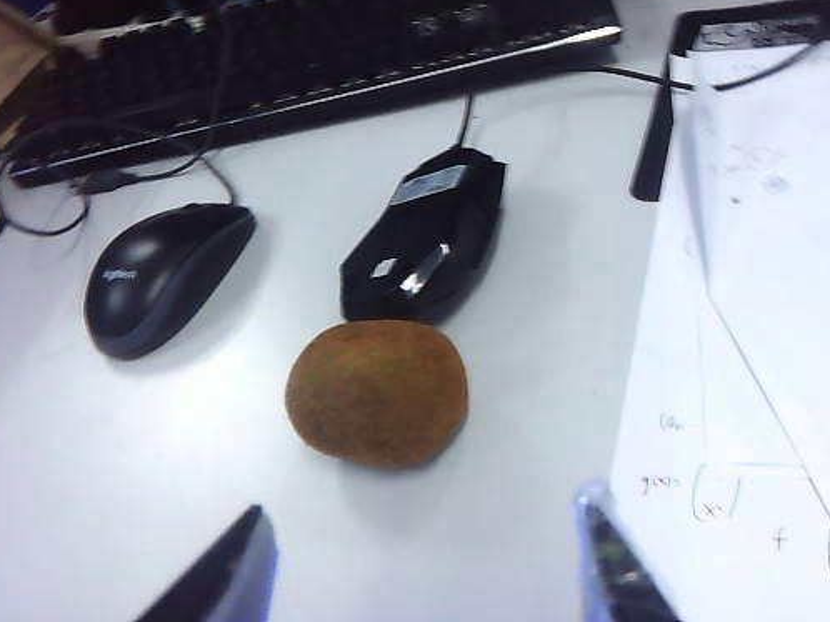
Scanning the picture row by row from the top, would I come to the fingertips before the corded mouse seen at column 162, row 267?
No.
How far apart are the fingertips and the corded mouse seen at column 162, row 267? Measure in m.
It's 0.333 m.
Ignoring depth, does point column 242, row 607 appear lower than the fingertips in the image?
Yes.
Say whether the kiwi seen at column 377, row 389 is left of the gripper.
Yes.
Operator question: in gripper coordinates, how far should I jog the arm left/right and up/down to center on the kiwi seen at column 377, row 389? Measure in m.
To center the kiwi seen at column 377, row 389 on the tool axis, the gripper moves 0.039 m left and 0.121 m down.
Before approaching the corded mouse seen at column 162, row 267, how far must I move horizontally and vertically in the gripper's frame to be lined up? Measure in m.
The gripper should go 0.166 m left and 0.141 m down.
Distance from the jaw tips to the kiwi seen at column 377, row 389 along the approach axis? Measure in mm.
That'd be 146 mm.
